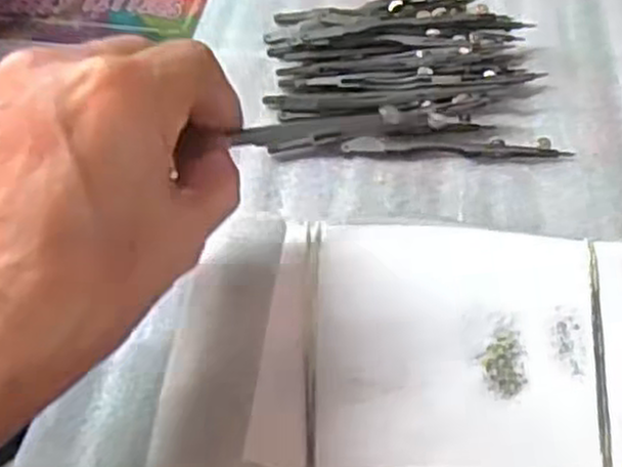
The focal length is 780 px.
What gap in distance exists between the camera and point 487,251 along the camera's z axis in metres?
0.294

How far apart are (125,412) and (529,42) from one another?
0.268m

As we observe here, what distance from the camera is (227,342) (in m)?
0.278

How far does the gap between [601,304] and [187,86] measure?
16.2 cm

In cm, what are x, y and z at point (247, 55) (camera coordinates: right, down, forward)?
(-3.2, -9.4, 41.8)

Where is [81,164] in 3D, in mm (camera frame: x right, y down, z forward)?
(-55, -18, 204)

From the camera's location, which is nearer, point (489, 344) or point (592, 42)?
point (489, 344)

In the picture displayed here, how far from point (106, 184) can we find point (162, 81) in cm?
3.2

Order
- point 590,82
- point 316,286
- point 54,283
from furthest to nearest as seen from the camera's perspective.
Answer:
1. point 590,82
2. point 316,286
3. point 54,283

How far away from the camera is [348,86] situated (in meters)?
0.384

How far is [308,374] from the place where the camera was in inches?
10.58

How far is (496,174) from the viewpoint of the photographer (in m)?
0.356

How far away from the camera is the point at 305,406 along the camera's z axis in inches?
10.34

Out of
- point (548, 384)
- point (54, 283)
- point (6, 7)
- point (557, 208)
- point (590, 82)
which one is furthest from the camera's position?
point (6, 7)

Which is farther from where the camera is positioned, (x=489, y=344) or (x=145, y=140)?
(x=489, y=344)

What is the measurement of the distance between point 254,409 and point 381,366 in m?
0.043

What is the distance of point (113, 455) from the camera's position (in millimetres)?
281

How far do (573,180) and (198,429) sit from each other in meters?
0.199

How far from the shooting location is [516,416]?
0.835 feet

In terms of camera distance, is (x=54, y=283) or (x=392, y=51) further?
(x=392, y=51)

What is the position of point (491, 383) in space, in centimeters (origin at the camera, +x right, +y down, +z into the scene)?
(6.2, 5.1, 26.2)

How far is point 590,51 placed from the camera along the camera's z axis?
1.321 feet
